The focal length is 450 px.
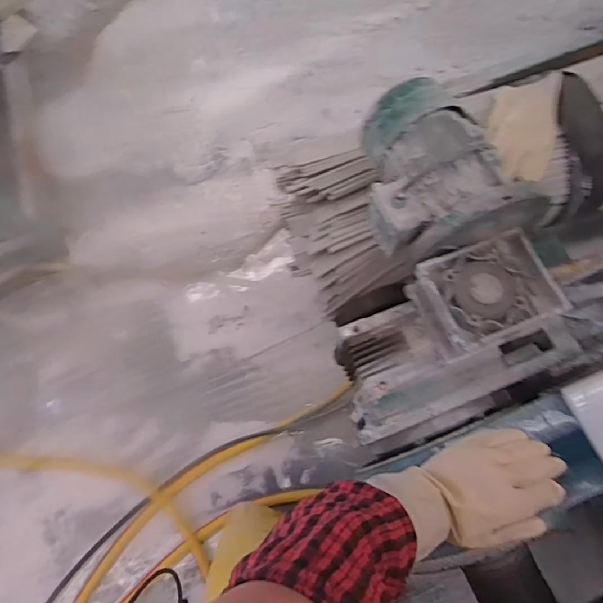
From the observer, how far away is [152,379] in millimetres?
1320

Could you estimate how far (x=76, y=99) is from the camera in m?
1.62

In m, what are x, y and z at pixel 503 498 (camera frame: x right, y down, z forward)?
(0.224, 0.218, 0.494)

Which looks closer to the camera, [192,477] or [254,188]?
[192,477]

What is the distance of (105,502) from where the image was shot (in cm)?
124.3

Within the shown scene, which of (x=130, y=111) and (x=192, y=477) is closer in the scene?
(x=192, y=477)

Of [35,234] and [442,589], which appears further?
[35,234]

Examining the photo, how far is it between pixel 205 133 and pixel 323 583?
5.447ft

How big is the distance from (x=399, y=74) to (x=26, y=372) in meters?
1.63

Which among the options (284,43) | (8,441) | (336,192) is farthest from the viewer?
(284,43)

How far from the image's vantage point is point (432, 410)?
0.59 m

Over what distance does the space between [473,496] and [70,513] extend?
3.916 ft

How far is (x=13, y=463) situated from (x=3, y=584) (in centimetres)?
30.9

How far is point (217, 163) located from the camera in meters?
1.61

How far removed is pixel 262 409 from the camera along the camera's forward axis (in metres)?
1.32

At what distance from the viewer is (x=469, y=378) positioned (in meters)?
0.60

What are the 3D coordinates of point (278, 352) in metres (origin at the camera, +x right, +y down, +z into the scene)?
(-0.068, 0.155, 1.341)

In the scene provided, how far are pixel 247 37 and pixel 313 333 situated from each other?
126.8 cm

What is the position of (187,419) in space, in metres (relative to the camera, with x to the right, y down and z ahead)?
(-0.329, 0.339, 1.283)

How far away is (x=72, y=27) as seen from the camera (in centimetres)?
176.8

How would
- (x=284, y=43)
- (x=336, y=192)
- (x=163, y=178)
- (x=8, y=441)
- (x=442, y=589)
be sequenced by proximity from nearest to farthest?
1. (x=336, y=192)
2. (x=442, y=589)
3. (x=8, y=441)
4. (x=163, y=178)
5. (x=284, y=43)

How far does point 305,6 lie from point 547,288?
175.9 cm

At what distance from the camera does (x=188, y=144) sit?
1.60 metres
